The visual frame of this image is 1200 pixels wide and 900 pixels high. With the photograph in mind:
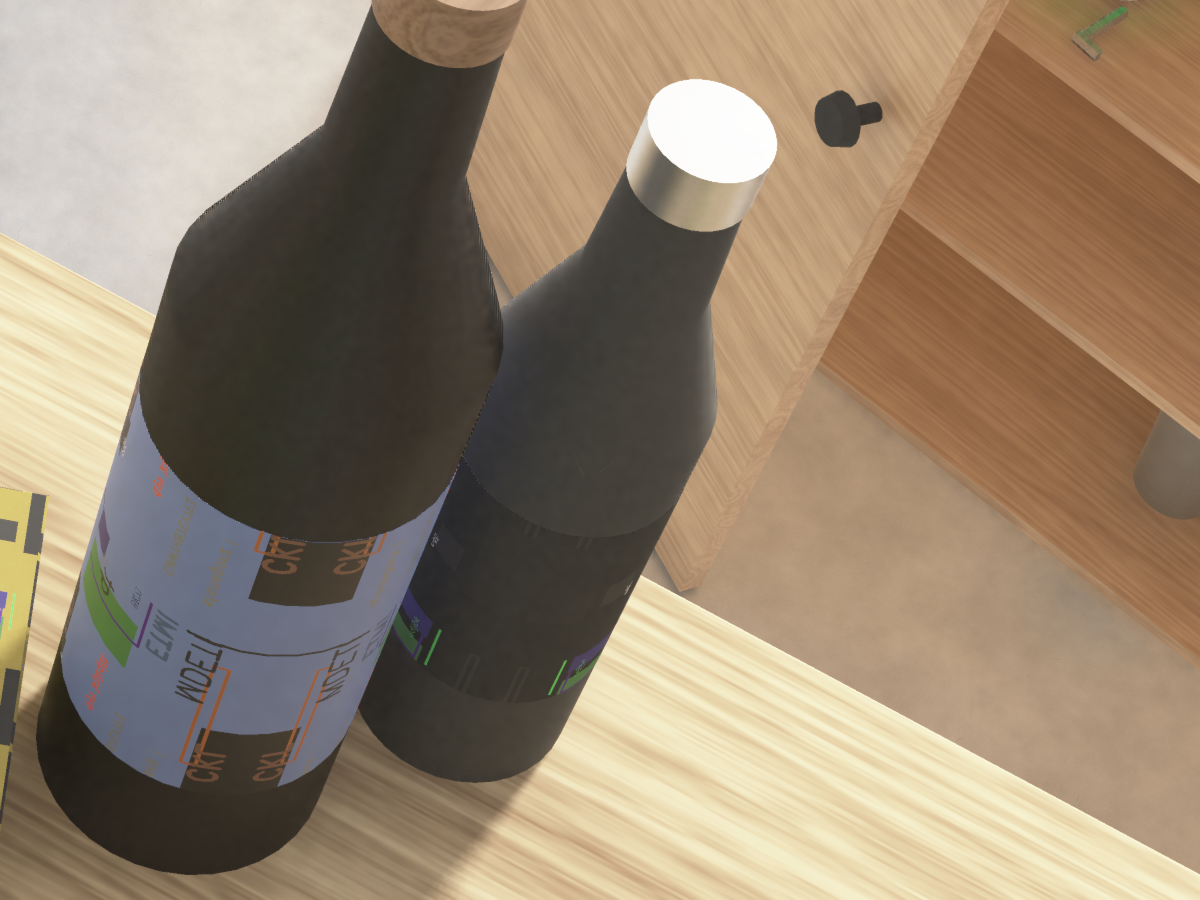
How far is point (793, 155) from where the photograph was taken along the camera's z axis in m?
1.863

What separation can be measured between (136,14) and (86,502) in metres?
1.242

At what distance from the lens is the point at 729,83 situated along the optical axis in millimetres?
1900

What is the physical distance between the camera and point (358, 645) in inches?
34.75

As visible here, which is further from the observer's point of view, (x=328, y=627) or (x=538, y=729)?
(x=538, y=729)

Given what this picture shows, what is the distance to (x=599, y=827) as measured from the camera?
39.00 inches

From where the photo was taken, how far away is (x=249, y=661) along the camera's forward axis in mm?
870

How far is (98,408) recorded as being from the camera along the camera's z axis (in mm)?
1027

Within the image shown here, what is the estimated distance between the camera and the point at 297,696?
0.887 metres

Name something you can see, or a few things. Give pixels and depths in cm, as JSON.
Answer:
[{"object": "bottle", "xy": [283, 461], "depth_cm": 81.0}]

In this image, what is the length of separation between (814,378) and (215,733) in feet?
4.319

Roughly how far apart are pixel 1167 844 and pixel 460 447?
1.288 meters

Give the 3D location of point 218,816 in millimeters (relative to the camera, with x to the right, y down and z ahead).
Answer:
(-95, 91, 926)

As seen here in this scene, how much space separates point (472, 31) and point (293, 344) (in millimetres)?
93

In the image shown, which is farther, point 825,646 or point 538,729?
point 825,646

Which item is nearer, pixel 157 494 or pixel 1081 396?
pixel 157 494

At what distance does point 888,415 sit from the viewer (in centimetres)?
217.7

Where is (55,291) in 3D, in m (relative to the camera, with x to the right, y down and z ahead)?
(-0.153, -0.044, 1.046)
